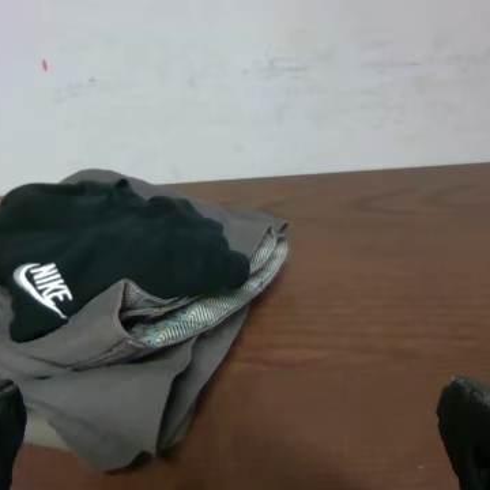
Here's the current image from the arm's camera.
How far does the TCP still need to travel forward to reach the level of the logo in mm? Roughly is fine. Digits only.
148
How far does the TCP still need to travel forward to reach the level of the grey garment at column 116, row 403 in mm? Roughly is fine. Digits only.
94
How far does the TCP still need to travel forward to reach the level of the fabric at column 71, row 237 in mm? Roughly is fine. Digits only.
198
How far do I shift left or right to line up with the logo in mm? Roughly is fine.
107 left
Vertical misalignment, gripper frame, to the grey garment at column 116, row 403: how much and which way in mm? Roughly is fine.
98 down
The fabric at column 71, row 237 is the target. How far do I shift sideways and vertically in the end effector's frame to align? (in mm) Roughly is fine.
109 left, then 53 down
